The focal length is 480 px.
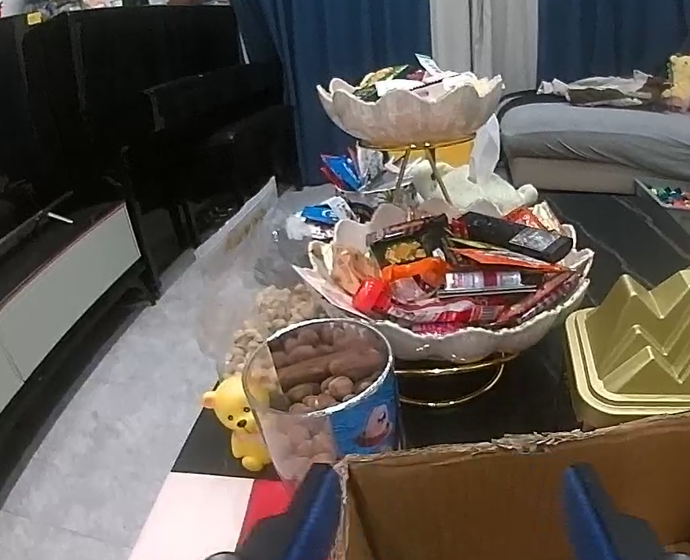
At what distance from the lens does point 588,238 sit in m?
0.713

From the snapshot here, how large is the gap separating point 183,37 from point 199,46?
0.159 m

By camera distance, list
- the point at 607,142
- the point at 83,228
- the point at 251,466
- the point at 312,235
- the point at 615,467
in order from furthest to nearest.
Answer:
1. the point at 607,142
2. the point at 83,228
3. the point at 312,235
4. the point at 251,466
5. the point at 615,467

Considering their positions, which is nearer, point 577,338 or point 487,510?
point 487,510

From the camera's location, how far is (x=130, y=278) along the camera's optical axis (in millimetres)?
1553

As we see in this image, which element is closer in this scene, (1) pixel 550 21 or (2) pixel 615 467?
(2) pixel 615 467

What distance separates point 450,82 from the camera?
43.2 centimetres

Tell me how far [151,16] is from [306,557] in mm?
2191

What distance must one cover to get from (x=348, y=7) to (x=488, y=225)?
7.084 feet

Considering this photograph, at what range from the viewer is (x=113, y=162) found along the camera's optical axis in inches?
59.91

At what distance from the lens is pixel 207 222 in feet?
7.411

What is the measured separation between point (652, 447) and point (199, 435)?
0.407 meters

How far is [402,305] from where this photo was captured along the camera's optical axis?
0.417m

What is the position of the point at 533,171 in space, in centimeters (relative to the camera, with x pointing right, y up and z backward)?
(68.9, 42.8, -169.5)

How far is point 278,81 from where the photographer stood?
7.978 ft

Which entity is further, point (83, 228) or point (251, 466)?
point (83, 228)

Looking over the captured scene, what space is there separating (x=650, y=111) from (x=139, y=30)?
2126 mm

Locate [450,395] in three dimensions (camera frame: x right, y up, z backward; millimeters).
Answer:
(100, -111, -444)

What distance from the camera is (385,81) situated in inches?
18.63

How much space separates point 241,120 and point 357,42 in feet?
2.408

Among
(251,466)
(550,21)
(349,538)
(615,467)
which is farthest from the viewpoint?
(550,21)

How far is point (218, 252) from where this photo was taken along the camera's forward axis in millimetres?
442

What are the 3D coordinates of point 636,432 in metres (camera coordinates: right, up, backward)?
(0.137, -0.071, -0.190)
